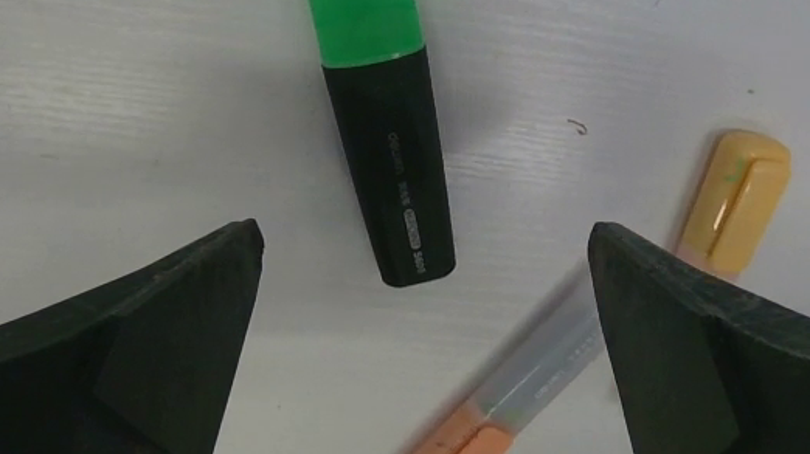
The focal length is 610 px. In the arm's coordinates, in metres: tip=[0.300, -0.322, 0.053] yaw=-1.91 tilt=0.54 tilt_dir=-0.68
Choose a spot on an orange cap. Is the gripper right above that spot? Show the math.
Orange cap: at (466, 445)
Going straight down, the gripper lands at: (410, 195)
Gap right in the picture ≈ 0.017 m
Gap up in the picture ≈ -0.100 m
Picture right, in the arm's axes = (cos(yaw), sin(yaw)) = (cos(-1.91), sin(-1.91)) = (-0.333, -0.943)
Picture up, in the arm's axes = (-sin(yaw), cos(yaw)) = (0.943, -0.333)
Move = gap right * picture right + gap up * picture up = 0.017 * (-0.333, -0.943) + (-0.100) * (0.943, -0.333) = (-0.100, 0.017) m
New position = tip + move = (0.300, -0.322) + (-0.100, 0.017) = (0.200, -0.305) m
Distance to move = sqrt((-0.100)^2 + 0.017^2) = 0.101 m
Lined up (within 0.02 m)? 0.101 >= 0.02, so no
